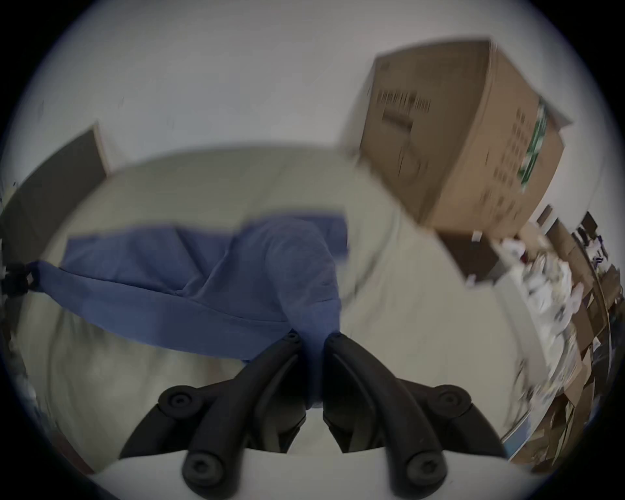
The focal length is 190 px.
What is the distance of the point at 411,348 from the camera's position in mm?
185

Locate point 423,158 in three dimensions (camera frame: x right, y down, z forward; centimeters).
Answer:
(26.7, -22.3, 35.9)

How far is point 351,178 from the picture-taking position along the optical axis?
45.3cm

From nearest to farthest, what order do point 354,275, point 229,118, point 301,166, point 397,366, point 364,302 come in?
1. point 397,366
2. point 364,302
3. point 354,275
4. point 301,166
5. point 229,118

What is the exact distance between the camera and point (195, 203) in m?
0.321

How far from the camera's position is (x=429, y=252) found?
12.04 inches

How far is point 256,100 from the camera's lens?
0.589 m

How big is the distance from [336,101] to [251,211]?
2.226 ft

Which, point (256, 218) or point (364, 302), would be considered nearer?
point (364, 302)

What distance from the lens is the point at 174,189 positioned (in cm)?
35.5

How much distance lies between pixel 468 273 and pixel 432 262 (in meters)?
0.098

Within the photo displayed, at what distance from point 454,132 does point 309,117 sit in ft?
2.054

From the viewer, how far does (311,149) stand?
1.904ft

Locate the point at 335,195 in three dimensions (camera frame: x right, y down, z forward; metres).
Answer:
(0.050, -0.119, 0.386)

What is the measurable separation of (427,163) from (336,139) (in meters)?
0.511

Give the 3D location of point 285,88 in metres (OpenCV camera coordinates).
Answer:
(-0.108, -0.668, 0.563)

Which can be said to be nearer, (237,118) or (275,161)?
(275,161)

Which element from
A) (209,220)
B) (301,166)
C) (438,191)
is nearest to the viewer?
(209,220)

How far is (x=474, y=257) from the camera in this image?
0.315m

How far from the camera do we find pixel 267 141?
0.619 m

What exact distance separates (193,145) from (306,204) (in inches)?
25.82

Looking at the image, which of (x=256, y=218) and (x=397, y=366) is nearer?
(x=397, y=366)
